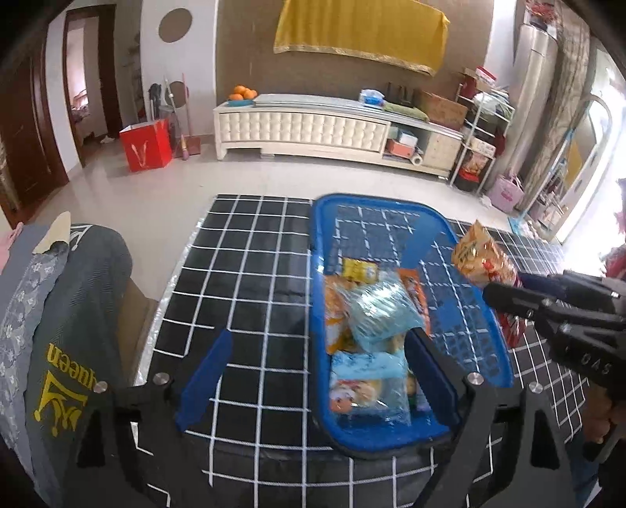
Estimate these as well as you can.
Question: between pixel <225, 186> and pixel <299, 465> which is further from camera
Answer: Pixel <225, 186>.

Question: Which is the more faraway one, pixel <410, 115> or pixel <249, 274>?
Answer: Pixel <410, 115>.

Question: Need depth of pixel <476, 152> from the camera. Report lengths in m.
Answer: 1.30 m.

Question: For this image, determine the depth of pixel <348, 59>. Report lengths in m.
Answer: 1.17 m.

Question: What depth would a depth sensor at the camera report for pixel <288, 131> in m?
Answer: 1.29 m.

